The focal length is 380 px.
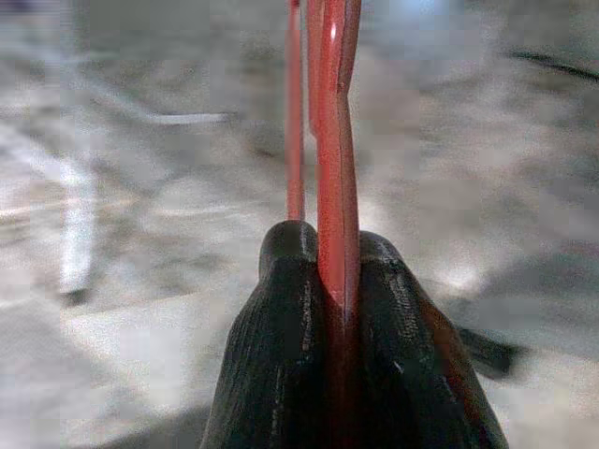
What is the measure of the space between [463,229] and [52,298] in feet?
2.962

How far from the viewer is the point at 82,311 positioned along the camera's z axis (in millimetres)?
789

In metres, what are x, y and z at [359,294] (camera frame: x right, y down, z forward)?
(0.010, 0.013, 0.067)

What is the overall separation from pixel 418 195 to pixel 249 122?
0.463m

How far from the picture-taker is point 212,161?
93.3 centimetres

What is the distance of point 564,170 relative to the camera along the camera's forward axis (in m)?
0.924

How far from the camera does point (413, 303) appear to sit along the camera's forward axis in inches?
2.47

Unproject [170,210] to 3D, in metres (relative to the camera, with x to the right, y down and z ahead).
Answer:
(-0.307, -0.028, 0.880)

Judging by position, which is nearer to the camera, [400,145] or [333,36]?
[333,36]

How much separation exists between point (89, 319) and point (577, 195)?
112.2 cm

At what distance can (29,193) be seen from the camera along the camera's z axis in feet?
2.951

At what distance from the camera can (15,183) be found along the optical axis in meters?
0.910

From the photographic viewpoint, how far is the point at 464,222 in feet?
2.838

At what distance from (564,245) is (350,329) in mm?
969

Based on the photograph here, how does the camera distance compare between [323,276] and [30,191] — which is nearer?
[323,276]

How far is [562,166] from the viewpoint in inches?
36.57
